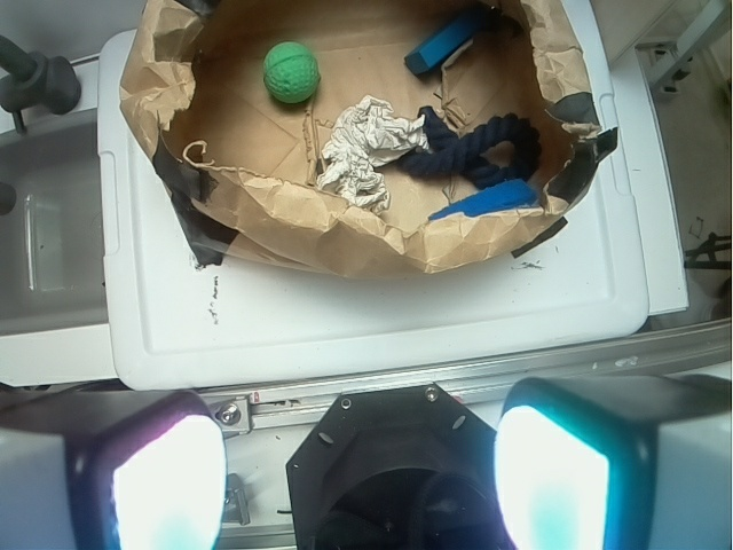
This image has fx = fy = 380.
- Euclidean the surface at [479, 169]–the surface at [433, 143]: 39mm
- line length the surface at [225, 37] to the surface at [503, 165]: 238mm
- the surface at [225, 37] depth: 286mm
